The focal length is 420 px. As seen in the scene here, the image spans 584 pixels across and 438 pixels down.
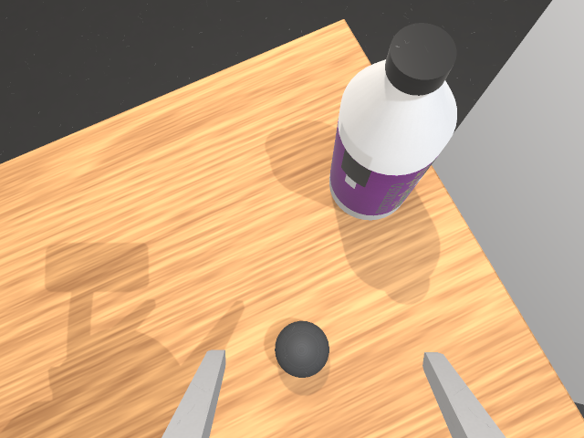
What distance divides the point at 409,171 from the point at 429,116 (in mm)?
39

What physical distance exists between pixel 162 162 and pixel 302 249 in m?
0.145

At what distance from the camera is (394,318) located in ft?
1.093

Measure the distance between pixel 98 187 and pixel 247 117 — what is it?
145 millimetres

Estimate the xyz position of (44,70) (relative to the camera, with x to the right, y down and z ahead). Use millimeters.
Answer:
(-783, -468, 1341)

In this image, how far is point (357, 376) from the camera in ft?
1.061

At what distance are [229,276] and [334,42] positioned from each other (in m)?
0.238

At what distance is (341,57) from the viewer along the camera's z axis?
395 mm

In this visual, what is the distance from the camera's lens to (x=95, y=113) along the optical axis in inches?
51.03

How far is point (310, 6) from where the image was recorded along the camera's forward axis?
4.498ft

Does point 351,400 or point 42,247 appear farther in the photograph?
point 42,247

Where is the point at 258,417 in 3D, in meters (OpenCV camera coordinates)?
(-0.025, 0.149, 0.318)

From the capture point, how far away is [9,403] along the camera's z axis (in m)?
0.326

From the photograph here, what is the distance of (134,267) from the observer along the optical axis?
0.350 metres

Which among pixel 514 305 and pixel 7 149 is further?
pixel 7 149

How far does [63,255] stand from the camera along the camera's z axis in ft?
1.165

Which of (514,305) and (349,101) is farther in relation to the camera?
(514,305)
